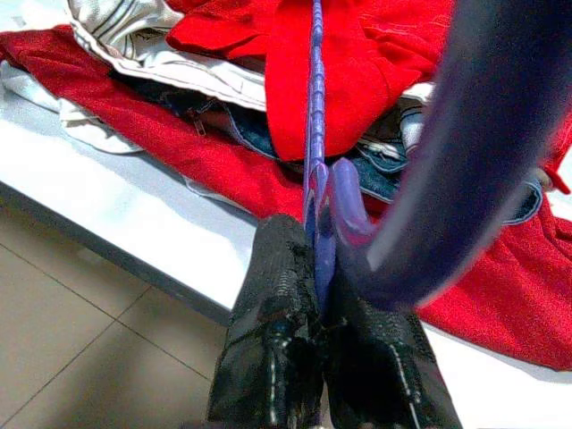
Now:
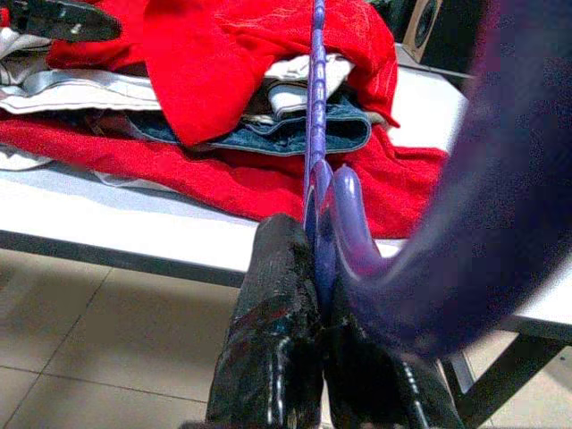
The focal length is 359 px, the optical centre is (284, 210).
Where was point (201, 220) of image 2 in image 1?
hidden
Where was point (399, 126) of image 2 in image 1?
[568, 192]
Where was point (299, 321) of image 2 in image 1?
on the gripper
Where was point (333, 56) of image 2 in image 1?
hidden
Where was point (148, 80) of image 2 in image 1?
[264, 77]
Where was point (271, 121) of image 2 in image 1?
[397, 154]
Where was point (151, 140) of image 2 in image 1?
[250, 149]
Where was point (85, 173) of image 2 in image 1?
[173, 172]
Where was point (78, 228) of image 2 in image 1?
[144, 235]
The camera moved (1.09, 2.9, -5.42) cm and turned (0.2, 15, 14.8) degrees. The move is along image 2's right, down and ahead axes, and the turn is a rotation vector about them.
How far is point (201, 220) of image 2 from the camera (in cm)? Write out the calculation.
In image 1: hidden, so can't triangulate
Estimated depth ≈ 24.0 cm
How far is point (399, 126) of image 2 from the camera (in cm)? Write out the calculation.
In image 1: (568, 192)
Lens distortion: small
Corrected for the turn = (568, 192) rotated by (-0.2, -15, -14.8) degrees = (429, 145)
Disparity in x = 429 - 399 = 30 px
Pixels from centre = 429 - 284 = 145 px
Depth = (focal length × move right - pixels from centre × move ahead) / disparity = (359 × 1.09 - 145 × (-5.42)) / 30 = (391.31 - (-785.9)) / 30 = 1177.21 / 30 = 39.2 cm
